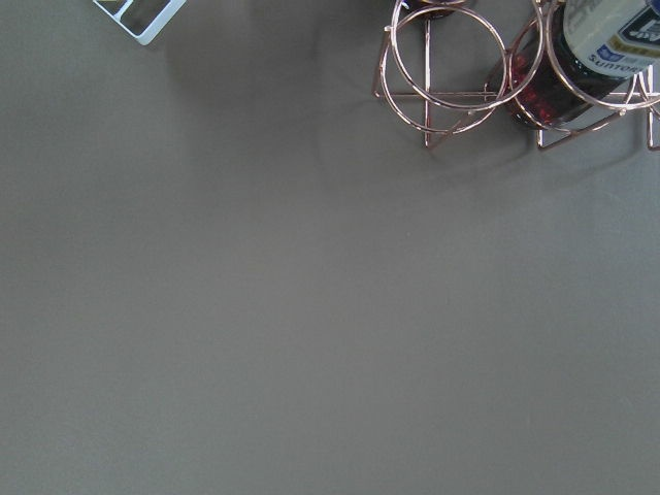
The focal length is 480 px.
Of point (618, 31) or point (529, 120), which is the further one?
point (529, 120)

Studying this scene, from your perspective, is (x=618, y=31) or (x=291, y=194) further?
(x=291, y=194)

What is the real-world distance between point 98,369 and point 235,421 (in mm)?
118

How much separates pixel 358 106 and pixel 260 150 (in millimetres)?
86

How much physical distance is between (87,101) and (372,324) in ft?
0.952

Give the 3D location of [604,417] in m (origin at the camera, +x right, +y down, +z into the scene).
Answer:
(0.220, 0.134, 0.383)

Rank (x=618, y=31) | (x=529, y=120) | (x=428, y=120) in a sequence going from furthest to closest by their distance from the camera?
(x=428, y=120)
(x=529, y=120)
(x=618, y=31)

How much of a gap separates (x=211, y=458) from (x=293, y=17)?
360mm

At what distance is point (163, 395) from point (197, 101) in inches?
9.33

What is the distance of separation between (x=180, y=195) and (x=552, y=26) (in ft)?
0.933

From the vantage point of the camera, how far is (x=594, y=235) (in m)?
0.383

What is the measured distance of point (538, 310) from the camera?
38.3 cm

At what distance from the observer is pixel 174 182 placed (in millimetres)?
384

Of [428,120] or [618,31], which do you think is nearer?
[618,31]

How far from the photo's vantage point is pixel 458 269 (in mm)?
384

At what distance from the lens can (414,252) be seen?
1.259 feet

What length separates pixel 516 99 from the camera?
349 mm

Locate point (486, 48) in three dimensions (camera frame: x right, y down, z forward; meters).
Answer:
(0.124, -0.161, 0.383)

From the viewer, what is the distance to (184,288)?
384 mm

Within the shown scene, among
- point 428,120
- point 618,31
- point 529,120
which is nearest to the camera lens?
point 618,31

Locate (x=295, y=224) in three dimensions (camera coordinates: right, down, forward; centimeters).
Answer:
(-2.8, -2.1, 38.4)

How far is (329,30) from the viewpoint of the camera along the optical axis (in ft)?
1.257

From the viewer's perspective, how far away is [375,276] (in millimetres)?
384
